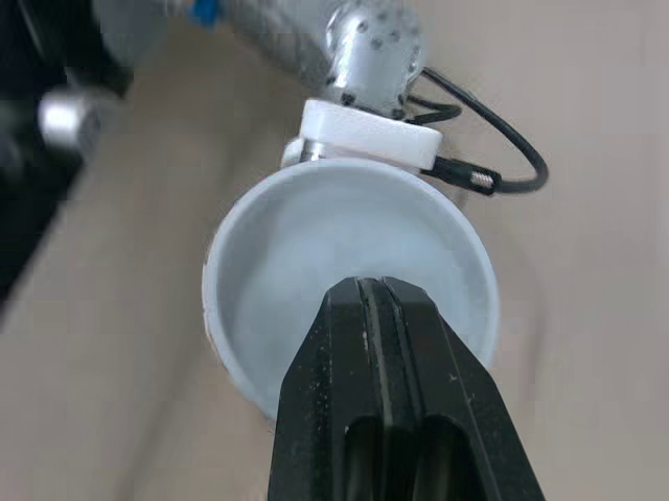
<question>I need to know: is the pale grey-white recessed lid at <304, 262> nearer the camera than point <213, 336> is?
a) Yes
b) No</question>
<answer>b</answer>
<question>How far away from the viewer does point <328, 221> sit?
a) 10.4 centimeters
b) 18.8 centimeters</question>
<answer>a</answer>
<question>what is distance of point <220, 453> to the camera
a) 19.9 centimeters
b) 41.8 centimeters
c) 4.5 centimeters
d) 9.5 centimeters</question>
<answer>a</answer>
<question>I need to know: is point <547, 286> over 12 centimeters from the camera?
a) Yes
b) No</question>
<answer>a</answer>
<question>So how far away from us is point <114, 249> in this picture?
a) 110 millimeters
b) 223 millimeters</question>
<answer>b</answer>
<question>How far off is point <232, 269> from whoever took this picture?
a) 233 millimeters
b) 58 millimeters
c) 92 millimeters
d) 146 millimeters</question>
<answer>c</answer>
